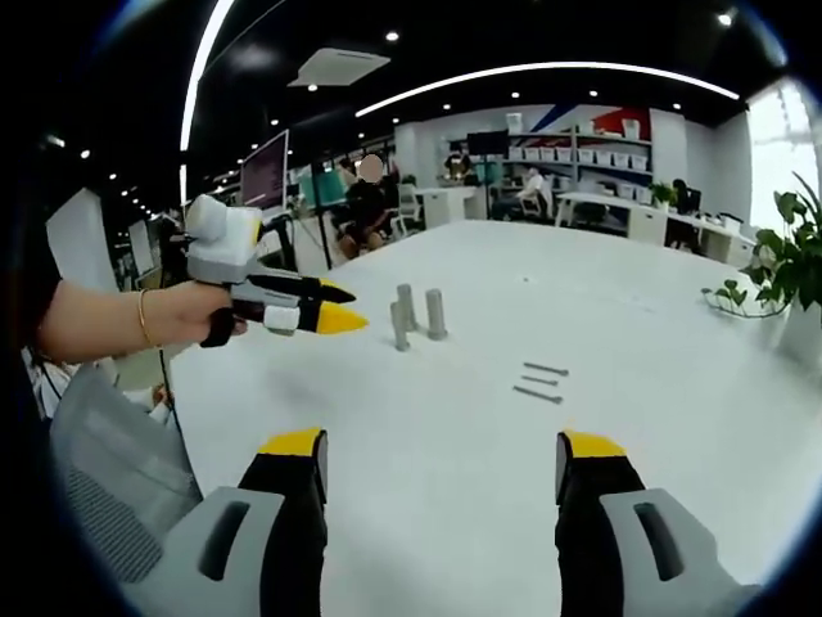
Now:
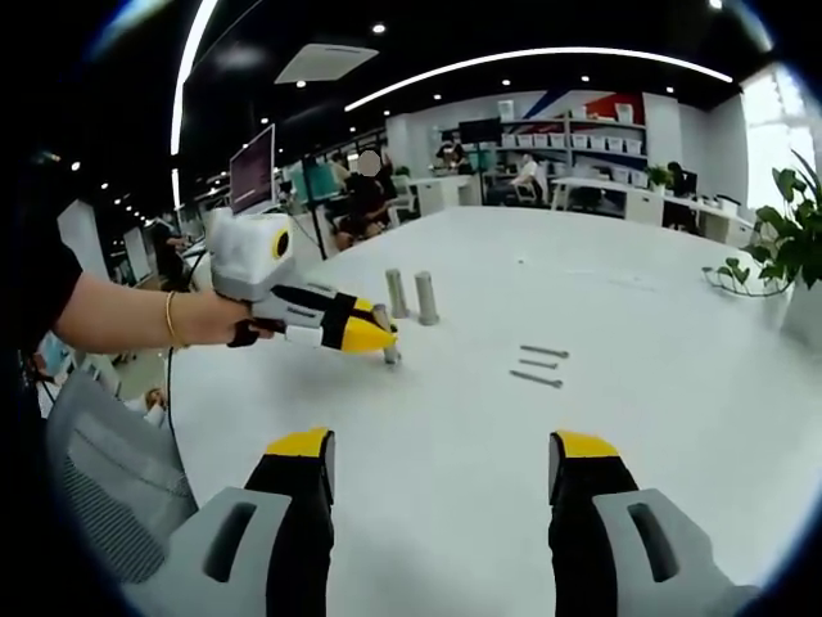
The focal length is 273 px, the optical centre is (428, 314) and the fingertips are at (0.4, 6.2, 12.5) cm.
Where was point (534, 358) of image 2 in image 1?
[536, 375]
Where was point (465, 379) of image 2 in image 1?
[471, 393]
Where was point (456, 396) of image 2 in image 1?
[462, 408]
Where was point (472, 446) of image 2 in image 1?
[476, 456]
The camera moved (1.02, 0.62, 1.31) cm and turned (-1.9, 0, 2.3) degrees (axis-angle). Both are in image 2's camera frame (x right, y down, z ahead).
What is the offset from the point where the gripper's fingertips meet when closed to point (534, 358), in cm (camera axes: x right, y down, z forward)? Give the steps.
In image 1: (536, 375)
Lens distortion: small
Corrected for the turn = (536, 375) rotated by (1.9, 0, -2.3) degrees = (537, 361)
Shift in x = 537 - 534 = 3 px, too small to triangulate
Depth by eye ≈ 26.2 cm
Right of the camera ≈ 10.8 cm
Down from the camera ≈ 4.5 cm
From the fingertips = (right, down, depth) - fingertips = (10.8, 4.5, 26.2) - (0.4, 6.2, 12.5) = (10.4, -1.7, 13.7) cm
Would the fingertips close on that exact spot? no
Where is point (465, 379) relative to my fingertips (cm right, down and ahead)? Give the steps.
In image 1: (471, 393)
Lens distortion: small
Corrected for the turn = (471, 393) rotated by (1.9, 0, -2.3) degrees = (474, 382)
Shift in x = 474 - 465 = 9 px, too small to triangulate
Depth by eye ≈ 25.3 cm
Right of the camera ≈ 3.5 cm
Down from the camera ≈ 6.2 cm
From the fingertips = (right, down, depth) - fingertips = (3.5, 6.2, 25.3) - (0.4, 6.2, 12.5) = (3.1, 0.0, 12.8) cm
Would the fingertips close on that exact spot? no
